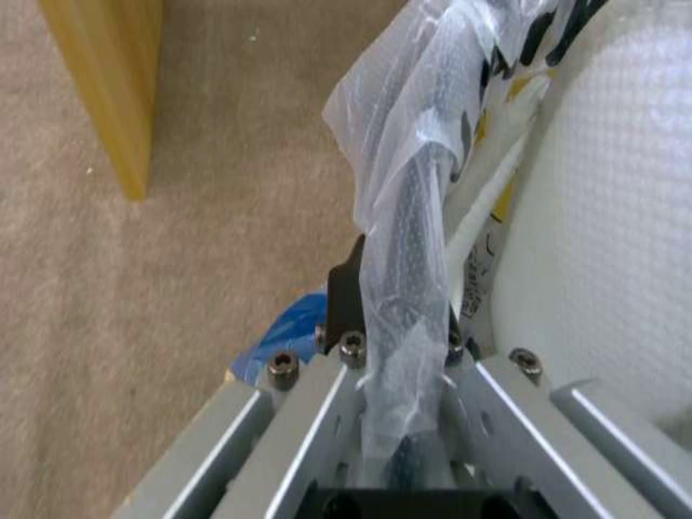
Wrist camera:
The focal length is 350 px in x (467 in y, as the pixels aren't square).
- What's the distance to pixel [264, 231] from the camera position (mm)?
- Pixel [264, 231] sits about 518 mm away.
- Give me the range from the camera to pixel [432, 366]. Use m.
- Approximately 0.099 m.
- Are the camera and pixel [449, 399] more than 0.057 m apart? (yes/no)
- yes
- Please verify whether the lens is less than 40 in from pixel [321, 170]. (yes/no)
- yes
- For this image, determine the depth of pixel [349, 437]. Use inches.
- Pixel [349, 437] sits about 3.6 in away.
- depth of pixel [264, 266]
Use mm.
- 497 mm from the camera.
